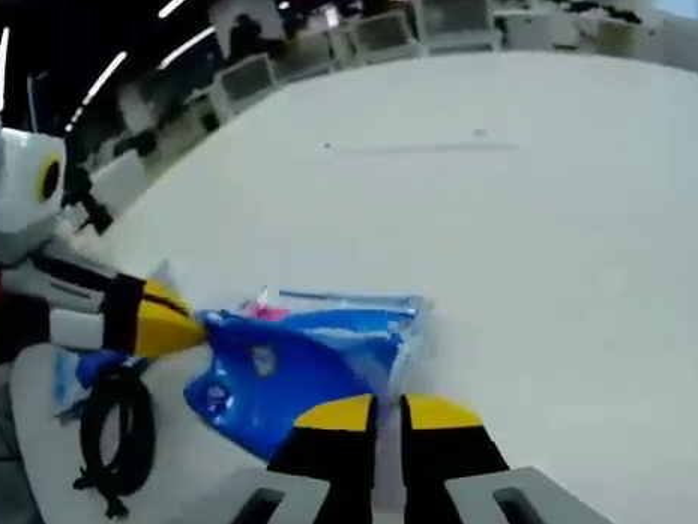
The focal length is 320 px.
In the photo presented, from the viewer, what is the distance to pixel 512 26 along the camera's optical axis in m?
1.817

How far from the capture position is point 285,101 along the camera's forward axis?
2.539 ft

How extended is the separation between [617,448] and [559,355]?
0.199ft

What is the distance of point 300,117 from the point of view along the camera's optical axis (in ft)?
1.883

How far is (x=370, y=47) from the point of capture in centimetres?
199.0

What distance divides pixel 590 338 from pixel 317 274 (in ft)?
0.608

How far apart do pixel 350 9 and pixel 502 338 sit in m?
3.751

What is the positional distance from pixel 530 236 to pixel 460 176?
0.099 meters

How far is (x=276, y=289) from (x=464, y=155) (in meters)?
0.217

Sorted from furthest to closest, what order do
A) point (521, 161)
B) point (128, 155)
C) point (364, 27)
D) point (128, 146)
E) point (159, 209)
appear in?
point (128, 146)
point (364, 27)
point (128, 155)
point (159, 209)
point (521, 161)

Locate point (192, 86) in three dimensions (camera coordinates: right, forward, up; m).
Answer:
(-2.132, 3.398, 2.295)

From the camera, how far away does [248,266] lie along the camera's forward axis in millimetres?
270

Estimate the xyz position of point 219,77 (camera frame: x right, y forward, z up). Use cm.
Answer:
(-98.7, 193.2, 134.8)

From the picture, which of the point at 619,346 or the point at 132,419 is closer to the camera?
the point at 619,346

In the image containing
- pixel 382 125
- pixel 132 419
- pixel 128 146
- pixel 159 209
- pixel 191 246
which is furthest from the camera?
pixel 128 146

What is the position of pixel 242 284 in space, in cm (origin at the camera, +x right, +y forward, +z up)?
(-8.9, 25.5, -1.9)

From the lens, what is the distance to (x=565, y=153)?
0.798 ft

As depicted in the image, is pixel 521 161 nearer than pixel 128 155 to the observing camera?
Yes

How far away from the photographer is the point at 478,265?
0.624 feet

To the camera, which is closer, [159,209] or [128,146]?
[159,209]

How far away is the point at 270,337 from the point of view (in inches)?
6.08

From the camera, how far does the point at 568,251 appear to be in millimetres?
171

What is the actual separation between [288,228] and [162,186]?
1.574ft
